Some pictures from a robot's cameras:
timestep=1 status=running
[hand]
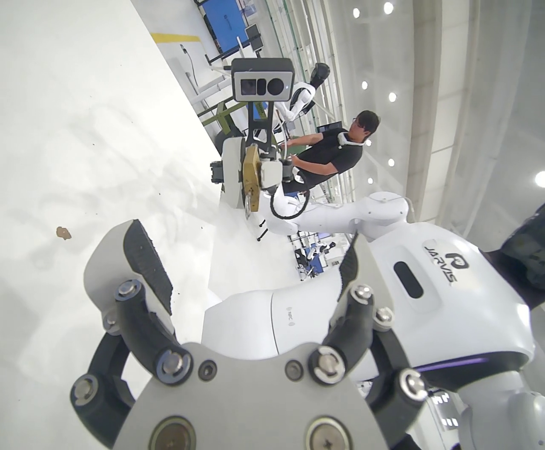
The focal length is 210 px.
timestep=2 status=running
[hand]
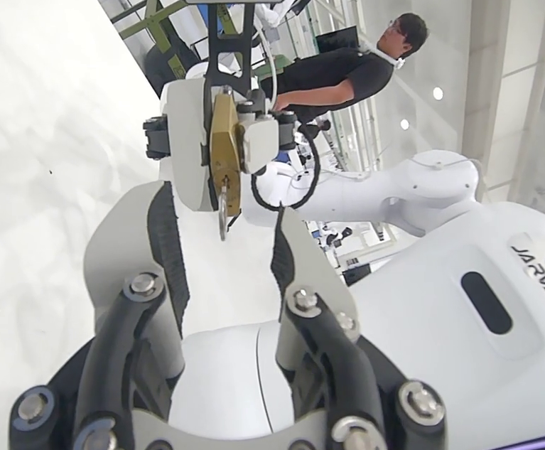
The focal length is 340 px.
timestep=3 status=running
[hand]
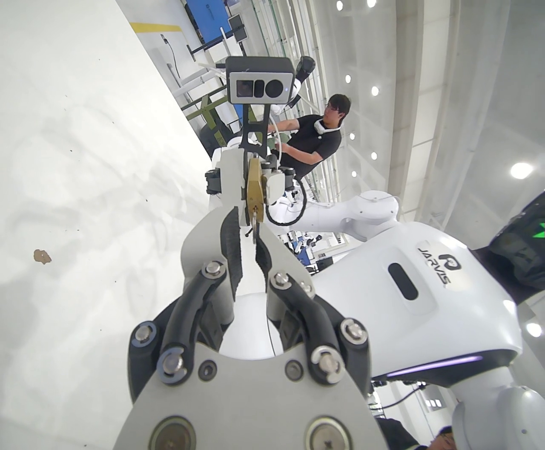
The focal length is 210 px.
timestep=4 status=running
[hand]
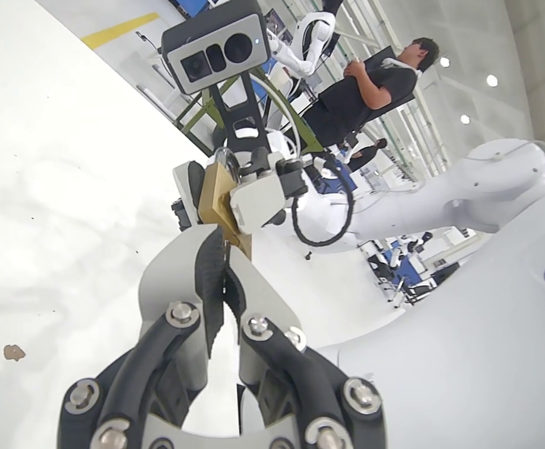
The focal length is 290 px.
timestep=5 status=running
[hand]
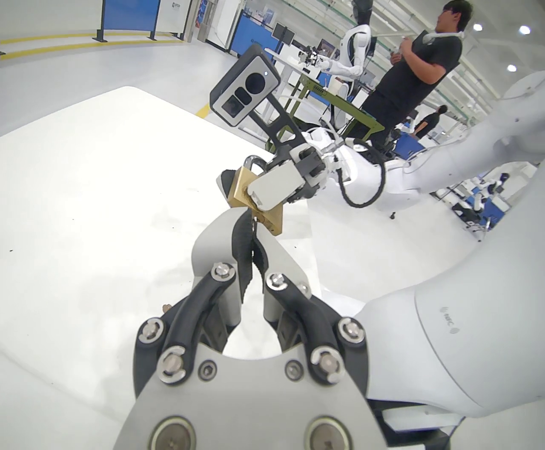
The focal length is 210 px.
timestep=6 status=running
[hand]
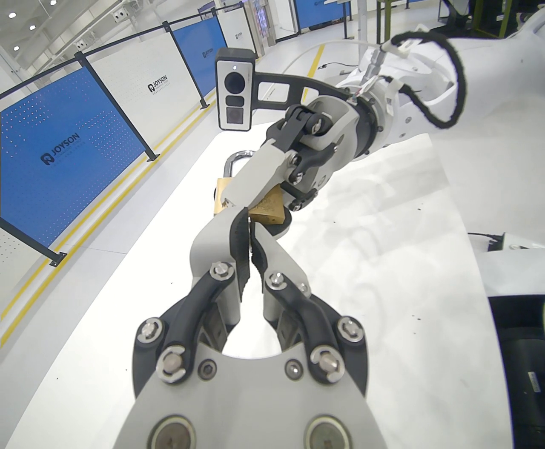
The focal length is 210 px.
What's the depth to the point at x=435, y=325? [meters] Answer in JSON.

{"answer_m": 0.21}

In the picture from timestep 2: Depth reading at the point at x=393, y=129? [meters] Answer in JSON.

{"answer_m": 5.54}

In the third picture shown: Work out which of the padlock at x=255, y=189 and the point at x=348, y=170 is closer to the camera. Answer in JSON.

{"answer": "padlock at x=255, y=189"}

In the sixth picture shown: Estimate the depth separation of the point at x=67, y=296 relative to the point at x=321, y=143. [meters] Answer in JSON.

{"answer_m": 1.19}

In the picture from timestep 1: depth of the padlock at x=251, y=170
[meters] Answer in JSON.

{"answer_m": 0.15}

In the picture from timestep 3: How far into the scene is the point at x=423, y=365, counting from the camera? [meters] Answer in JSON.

{"answer_m": 0.30}

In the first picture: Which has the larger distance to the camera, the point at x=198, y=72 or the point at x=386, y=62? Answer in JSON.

{"answer": "point at x=386, y=62"}

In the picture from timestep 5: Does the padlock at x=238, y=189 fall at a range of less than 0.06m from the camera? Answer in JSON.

{"answer": false}

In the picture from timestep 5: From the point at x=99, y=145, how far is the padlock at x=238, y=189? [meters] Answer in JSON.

{"answer_m": 0.39}

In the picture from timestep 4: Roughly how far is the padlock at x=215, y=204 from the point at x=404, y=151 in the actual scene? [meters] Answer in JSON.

{"answer_m": 6.11}

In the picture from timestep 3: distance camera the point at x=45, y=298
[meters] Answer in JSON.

{"answer_m": 0.15}

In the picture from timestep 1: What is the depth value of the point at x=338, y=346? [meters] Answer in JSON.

{"answer_m": 0.06}

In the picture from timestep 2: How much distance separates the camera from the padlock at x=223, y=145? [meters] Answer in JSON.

{"answer_m": 0.13}

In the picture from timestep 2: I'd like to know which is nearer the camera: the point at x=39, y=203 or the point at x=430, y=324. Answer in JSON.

{"answer": "point at x=39, y=203"}

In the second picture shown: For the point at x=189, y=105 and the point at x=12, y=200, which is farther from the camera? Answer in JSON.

{"answer": "point at x=12, y=200"}

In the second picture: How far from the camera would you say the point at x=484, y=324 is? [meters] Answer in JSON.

{"answer_m": 0.35}

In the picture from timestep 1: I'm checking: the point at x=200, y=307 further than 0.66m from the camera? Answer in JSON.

{"answer": false}

